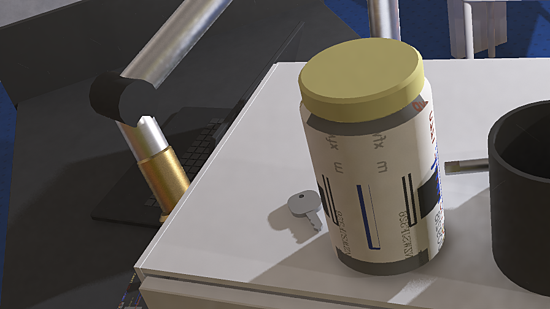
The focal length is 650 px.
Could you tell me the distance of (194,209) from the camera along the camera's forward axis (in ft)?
1.619

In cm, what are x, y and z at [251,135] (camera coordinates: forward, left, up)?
(55.8, 2.0, 1.6)

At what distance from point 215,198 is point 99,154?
86.9cm

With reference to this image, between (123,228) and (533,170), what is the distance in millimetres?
825

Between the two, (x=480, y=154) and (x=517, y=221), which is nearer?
(x=517, y=221)

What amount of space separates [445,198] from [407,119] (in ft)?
0.425

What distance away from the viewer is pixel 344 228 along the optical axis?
0.380 meters

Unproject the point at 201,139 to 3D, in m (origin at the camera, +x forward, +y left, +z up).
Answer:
(1.243, 0.142, 0.029)

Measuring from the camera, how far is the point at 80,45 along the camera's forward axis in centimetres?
156.5

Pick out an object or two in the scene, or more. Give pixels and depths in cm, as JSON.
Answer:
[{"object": "jar", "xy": [374, 154], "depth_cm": 33.6}, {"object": "key", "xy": [307, 207], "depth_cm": 46.0}]

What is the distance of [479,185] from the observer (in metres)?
0.444

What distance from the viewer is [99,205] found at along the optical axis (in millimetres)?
1144

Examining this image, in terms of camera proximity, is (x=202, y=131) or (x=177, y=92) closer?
(x=202, y=131)

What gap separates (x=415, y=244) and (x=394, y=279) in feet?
0.098

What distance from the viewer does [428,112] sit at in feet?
1.122

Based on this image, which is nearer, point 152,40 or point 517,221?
point 517,221

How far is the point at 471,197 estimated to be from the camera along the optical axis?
436mm

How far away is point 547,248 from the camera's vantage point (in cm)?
33.8
